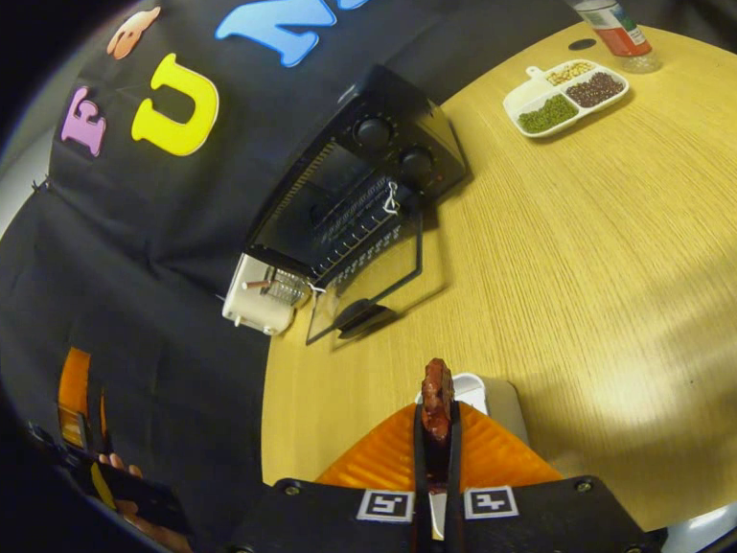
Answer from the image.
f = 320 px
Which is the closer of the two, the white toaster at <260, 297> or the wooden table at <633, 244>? the wooden table
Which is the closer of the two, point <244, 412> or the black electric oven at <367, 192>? the black electric oven at <367, 192>
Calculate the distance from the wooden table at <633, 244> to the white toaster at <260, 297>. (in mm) 669 mm
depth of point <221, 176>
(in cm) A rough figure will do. 74 cm
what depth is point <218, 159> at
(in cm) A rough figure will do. 70 cm
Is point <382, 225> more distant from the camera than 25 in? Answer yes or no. no
